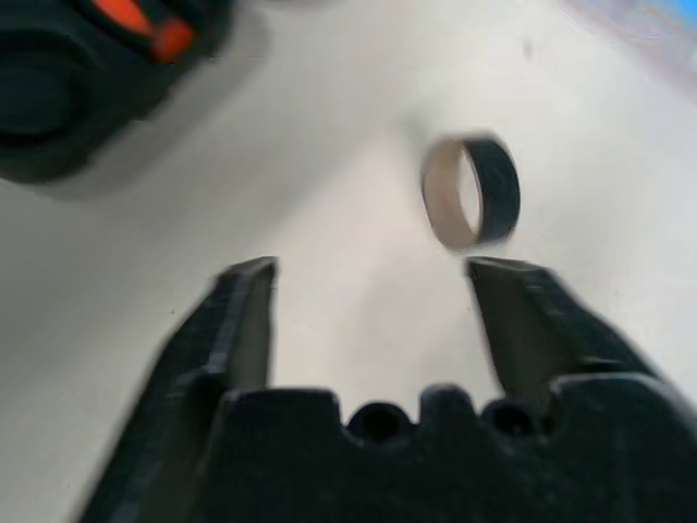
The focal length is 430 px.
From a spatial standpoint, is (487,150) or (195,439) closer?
(195,439)

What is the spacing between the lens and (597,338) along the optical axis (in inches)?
2.69

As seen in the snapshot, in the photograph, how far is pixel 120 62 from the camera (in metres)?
0.177

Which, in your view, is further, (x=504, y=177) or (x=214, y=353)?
(x=504, y=177)

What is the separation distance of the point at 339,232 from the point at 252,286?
0.122m

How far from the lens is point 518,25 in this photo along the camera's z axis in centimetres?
27.3

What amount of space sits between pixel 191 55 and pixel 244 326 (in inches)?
6.53

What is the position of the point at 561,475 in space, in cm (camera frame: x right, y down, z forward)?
(2.6, 2.6, 5.1)

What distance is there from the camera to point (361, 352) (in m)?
0.184

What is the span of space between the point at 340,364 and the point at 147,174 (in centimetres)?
11.6

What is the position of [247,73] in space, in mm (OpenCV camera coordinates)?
(-47, -93, 213)

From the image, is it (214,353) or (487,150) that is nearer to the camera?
(214,353)

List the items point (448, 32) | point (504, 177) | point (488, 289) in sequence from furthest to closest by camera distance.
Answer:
point (448, 32) > point (504, 177) > point (488, 289)

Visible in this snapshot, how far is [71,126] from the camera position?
16.7 centimetres

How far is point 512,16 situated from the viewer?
27.4cm

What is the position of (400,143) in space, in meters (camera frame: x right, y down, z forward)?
(0.030, -0.061, 0.224)

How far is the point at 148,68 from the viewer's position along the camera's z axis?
181mm

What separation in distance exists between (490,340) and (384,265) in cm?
10.9

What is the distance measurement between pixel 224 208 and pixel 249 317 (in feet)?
0.408

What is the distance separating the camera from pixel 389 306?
0.636 feet

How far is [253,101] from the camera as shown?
0.685 feet

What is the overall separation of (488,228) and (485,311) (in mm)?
104

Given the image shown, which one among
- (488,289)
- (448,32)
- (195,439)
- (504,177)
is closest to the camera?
(195,439)
